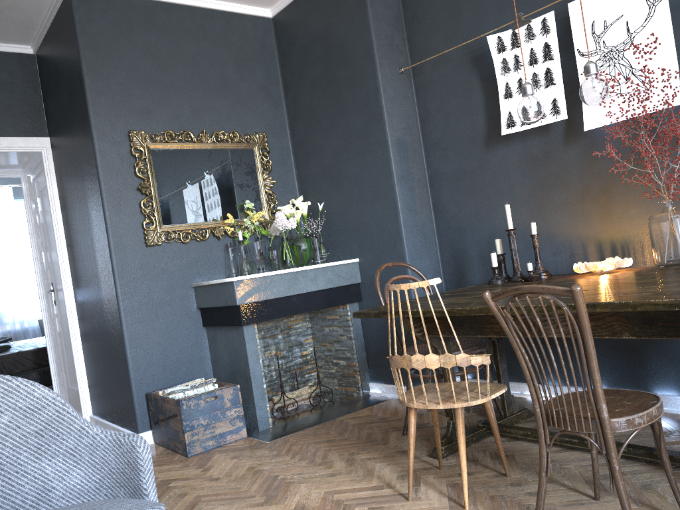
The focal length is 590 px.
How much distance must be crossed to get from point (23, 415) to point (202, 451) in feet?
6.08

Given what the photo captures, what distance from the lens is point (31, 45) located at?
4.58 metres

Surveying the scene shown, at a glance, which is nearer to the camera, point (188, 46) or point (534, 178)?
point (534, 178)

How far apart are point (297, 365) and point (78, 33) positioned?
2699 mm

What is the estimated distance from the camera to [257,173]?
4.41 meters

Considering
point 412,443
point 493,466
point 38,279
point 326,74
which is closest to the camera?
point 412,443

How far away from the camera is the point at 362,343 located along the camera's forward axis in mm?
4189

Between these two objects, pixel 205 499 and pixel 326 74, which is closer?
pixel 205 499

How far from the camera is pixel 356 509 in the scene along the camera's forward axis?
7.53 ft

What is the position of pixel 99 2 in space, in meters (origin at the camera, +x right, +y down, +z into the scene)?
(-1.57, -1.70, 3.84)

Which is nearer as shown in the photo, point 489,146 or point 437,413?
point 437,413

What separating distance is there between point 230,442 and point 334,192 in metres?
1.87

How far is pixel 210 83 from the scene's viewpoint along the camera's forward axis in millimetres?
4271

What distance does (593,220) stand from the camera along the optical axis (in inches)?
121

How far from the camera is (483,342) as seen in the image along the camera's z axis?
3.00 metres

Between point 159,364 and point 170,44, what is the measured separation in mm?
2212

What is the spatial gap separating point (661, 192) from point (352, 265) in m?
2.00

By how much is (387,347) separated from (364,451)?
1.14m

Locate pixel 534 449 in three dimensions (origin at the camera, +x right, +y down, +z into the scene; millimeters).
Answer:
(870, 831, 2638)

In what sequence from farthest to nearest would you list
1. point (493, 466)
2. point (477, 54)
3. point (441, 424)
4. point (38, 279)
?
1. point (38, 279)
2. point (477, 54)
3. point (441, 424)
4. point (493, 466)

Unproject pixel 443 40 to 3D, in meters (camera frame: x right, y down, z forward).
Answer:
(0.65, -1.41, 3.70)

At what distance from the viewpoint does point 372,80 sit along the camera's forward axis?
3.82m

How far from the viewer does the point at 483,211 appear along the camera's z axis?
143 inches
